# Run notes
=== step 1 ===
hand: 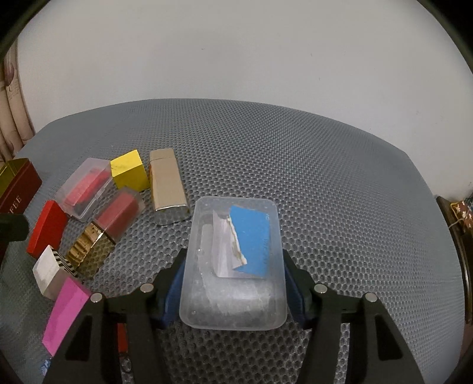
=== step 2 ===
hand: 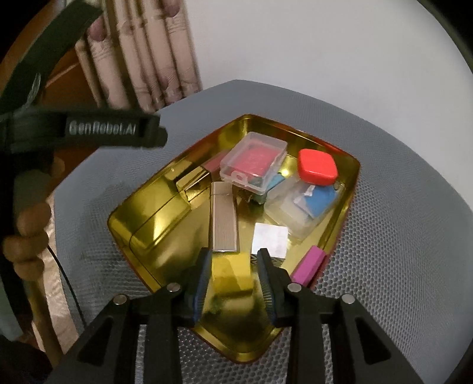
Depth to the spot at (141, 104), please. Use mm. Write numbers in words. Six hundred sixty-eight millimetres.
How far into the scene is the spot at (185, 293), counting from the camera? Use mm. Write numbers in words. Seventy-one millimetres.
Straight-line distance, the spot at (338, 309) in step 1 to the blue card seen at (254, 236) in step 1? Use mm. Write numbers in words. Sixty-nine millimetres.
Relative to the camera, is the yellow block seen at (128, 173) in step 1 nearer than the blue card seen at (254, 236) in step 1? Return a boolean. False
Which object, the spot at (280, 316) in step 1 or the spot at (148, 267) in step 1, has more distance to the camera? The spot at (148, 267) in step 1.
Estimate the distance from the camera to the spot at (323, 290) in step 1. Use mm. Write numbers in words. Seventy-four millimetres.
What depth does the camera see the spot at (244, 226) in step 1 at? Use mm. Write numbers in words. One hundred twenty millimetres.
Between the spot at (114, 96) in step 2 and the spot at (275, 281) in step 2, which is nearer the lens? The spot at (275, 281) in step 2.
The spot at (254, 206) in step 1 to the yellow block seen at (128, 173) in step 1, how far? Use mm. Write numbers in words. One hundred thirty-six millimetres.
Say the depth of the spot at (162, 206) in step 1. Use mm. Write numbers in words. One hundred fifty millimetres.
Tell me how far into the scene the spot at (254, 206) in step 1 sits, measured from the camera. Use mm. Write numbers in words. One hundred thirty-four millimetres.
